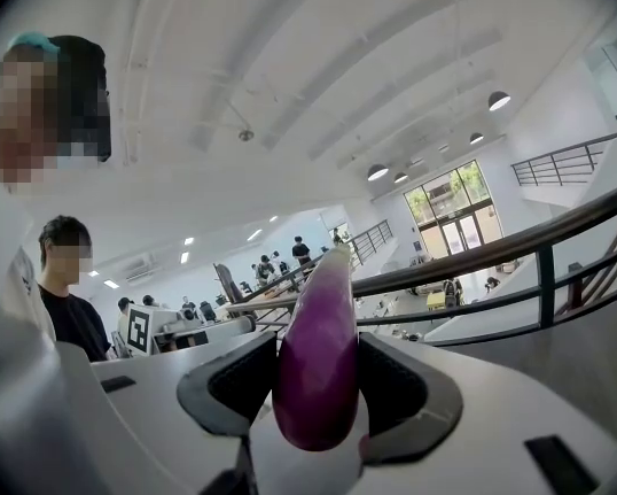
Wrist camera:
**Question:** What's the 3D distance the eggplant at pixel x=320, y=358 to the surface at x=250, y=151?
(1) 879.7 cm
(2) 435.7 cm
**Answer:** 2

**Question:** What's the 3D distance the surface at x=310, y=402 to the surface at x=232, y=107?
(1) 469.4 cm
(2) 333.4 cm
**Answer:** 2

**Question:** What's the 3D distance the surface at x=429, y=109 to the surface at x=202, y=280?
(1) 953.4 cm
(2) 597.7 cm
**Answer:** 1

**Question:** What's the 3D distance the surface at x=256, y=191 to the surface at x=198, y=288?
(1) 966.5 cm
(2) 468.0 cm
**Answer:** 2

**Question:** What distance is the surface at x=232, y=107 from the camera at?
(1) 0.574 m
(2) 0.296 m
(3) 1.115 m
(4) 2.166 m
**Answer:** 4

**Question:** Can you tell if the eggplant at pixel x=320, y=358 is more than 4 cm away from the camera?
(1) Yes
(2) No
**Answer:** 1

